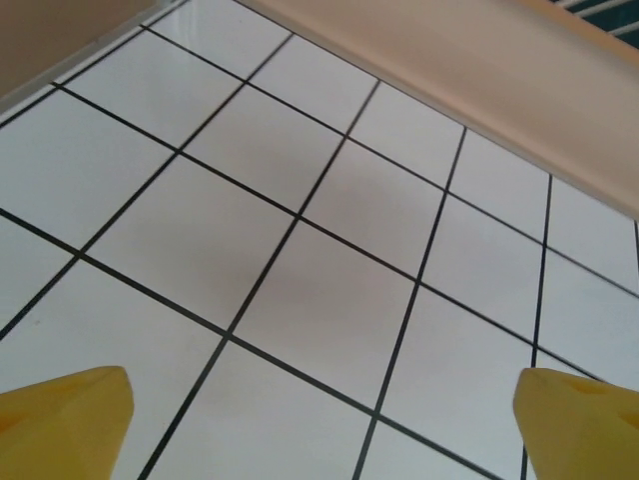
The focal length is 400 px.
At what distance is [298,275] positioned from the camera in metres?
0.265

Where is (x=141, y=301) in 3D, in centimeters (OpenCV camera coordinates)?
(-10.2, 3.4, 22.8)

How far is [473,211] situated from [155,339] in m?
0.270

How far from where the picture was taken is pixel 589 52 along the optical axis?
1.149 ft

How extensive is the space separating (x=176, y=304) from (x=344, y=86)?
0.856 feet

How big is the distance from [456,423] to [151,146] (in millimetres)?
278

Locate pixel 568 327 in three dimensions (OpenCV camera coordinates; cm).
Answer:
(19.7, 6.7, 30.7)

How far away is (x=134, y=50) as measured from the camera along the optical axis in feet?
1.071

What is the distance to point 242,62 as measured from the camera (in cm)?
35.6

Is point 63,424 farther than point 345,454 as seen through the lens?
No

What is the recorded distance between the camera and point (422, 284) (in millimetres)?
289

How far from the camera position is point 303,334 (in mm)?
246

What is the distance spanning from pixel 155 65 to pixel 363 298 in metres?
0.254

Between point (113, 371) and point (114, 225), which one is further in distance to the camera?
point (114, 225)

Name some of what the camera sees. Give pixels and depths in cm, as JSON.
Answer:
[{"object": "worktop", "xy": [329, 300], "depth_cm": 26.2}]

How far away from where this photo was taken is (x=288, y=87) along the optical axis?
1.167 feet

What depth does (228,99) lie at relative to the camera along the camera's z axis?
328mm

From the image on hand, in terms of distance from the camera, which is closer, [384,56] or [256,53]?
[256,53]
